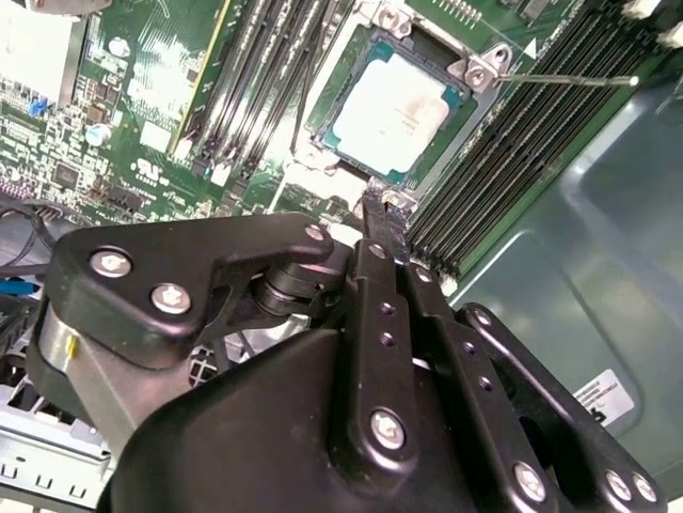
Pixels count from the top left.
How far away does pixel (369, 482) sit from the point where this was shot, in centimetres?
5.8 cm.
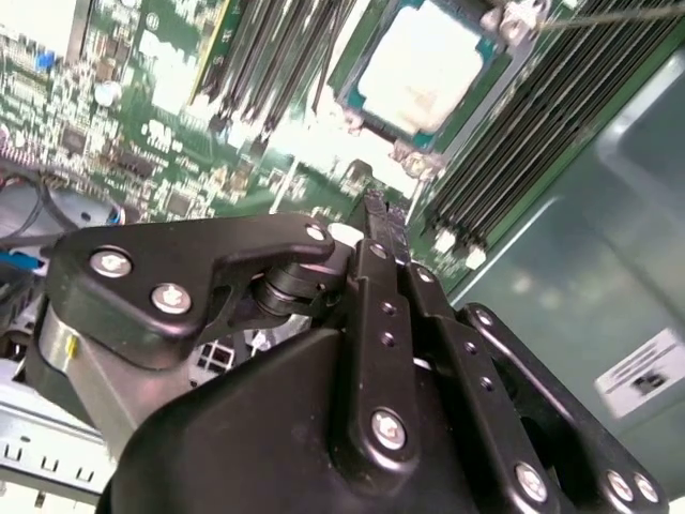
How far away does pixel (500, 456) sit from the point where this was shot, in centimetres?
6.7 cm.
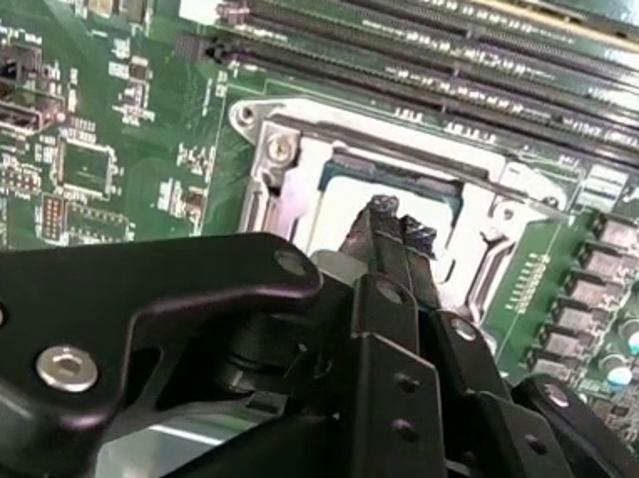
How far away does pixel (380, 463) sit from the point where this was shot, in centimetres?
7.2 cm.
